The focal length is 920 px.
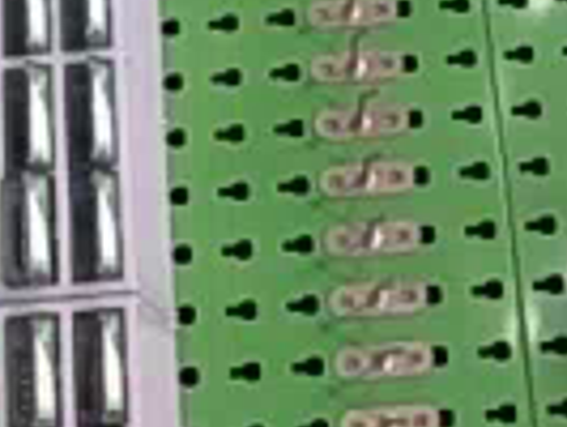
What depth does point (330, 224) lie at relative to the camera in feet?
2.470

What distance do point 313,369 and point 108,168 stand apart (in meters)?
0.244

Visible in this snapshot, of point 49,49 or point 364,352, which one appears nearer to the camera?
point 49,49

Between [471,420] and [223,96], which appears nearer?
[471,420]

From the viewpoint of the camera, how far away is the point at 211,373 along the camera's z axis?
0.729 m

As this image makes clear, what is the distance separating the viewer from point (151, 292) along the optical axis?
646 millimetres

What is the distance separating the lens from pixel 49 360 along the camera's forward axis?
57.9 cm

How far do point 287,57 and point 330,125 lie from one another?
2.78 inches

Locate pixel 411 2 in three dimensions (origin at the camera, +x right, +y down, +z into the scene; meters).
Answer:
(0.110, -0.179, 0.797)

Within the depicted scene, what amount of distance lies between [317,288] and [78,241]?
0.704 ft

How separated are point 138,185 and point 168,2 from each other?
0.232 metres

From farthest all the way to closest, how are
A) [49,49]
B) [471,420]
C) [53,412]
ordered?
[471,420] → [49,49] → [53,412]

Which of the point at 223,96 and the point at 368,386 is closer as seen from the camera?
the point at 368,386

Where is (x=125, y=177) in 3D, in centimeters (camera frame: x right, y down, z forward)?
(-10.3, -2.3, 61.6)

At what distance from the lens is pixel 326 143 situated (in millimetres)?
771

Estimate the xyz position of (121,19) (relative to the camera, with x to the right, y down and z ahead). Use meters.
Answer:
(-0.111, -0.133, 0.654)

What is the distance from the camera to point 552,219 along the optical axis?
2.461 feet

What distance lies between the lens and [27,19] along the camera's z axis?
2.119 ft

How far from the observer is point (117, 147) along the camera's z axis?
61.7 cm

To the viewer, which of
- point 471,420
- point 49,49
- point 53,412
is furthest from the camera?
point 471,420

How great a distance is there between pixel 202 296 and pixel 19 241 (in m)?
0.182

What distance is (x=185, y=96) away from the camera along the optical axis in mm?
789

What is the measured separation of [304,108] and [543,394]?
304 millimetres
